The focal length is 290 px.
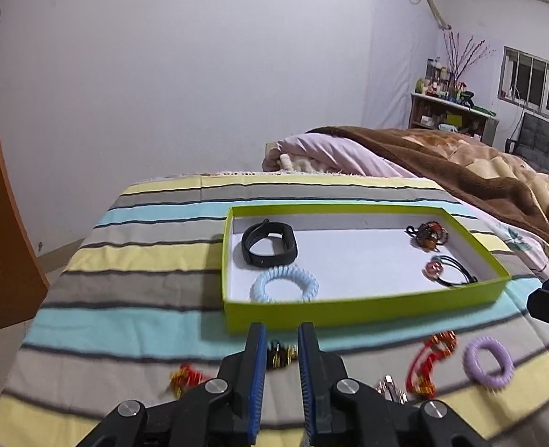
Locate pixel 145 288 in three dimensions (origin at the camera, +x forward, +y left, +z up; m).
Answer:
(0.240, 0.119, -0.057)

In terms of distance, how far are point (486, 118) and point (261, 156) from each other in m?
1.90

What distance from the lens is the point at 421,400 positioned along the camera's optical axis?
0.15 meters

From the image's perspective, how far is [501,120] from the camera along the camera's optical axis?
183.9 cm

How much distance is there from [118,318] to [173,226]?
0.15 metres

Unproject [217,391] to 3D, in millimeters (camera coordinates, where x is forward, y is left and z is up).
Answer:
(69, 17, -46)

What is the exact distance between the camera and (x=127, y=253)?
28.7 centimetres

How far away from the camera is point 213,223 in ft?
1.14

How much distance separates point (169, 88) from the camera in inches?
43.36

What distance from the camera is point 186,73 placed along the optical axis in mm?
1110

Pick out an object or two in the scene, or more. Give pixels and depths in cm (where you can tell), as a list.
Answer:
- charm (452, 271): 27.2 cm
- purple coil tie (488, 363)
- pale blue coil tie (285, 286)
- brown blanket (522, 191): 57.0 cm
- green tray (363, 306): 19.8 cm
- black band (268, 244)

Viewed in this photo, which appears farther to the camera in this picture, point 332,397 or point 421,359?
point 421,359

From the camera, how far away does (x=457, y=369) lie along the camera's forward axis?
168 millimetres

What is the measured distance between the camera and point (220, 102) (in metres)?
1.27

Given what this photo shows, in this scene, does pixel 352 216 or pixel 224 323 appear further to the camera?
pixel 352 216

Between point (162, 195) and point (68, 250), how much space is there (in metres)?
1.02

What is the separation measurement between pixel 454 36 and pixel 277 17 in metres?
1.95

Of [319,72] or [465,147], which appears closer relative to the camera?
[465,147]
